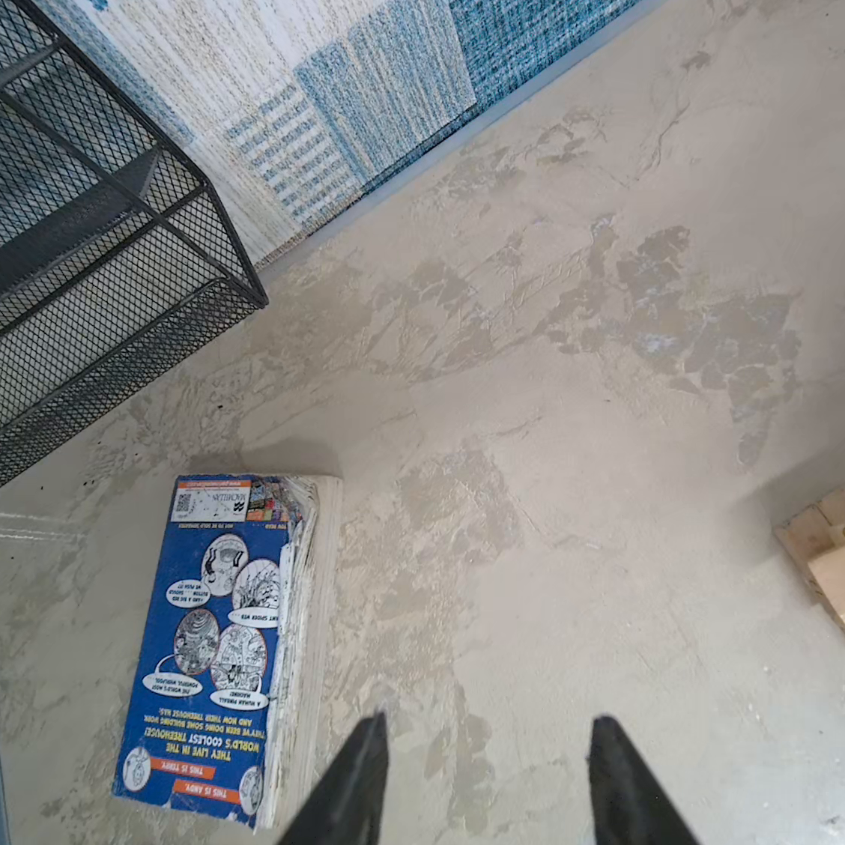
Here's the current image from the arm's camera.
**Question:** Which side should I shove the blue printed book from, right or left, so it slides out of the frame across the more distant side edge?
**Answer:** left

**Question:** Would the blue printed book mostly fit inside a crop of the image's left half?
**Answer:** yes

